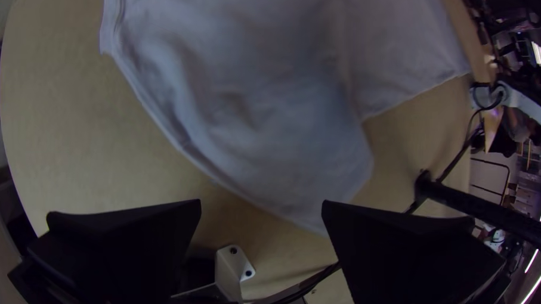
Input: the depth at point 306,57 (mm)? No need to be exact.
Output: 197mm.
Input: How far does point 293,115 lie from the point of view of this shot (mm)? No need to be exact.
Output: 201mm.
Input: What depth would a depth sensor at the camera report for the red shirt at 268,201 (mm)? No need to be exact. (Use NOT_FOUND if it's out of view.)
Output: NOT_FOUND
